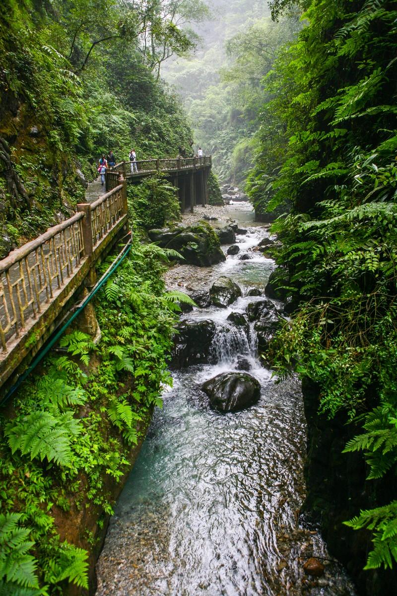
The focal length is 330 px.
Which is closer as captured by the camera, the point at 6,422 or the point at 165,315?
the point at 6,422

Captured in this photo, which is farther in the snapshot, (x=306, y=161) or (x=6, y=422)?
(x=306, y=161)

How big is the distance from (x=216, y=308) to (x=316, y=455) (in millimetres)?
7712

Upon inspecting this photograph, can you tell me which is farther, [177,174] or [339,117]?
[177,174]

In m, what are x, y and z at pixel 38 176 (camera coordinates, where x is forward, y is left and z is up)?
(9.79, 4.72, 3.59)

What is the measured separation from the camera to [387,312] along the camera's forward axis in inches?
130

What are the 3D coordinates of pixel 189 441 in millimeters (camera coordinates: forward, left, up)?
(7723, 202, -3344)

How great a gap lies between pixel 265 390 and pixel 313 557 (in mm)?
4532

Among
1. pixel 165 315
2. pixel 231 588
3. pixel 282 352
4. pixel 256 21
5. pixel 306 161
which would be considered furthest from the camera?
pixel 256 21

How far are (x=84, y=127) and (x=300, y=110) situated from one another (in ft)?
42.8

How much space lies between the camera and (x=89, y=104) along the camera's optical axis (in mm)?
20938

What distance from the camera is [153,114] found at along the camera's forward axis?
3133cm

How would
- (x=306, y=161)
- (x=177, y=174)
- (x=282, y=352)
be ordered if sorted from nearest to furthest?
(x=282, y=352), (x=306, y=161), (x=177, y=174)

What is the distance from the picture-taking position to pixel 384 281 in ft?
11.5

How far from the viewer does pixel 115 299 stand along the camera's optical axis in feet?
24.1

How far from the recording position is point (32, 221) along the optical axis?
8.56 metres

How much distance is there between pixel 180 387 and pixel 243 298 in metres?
5.41

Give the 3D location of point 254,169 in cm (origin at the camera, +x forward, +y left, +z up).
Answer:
(1716, -291, 663)

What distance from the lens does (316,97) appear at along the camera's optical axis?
22.1ft

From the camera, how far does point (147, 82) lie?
104 ft

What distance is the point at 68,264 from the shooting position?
5465 mm

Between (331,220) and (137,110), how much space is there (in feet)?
105

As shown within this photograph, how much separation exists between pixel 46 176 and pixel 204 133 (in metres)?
57.0
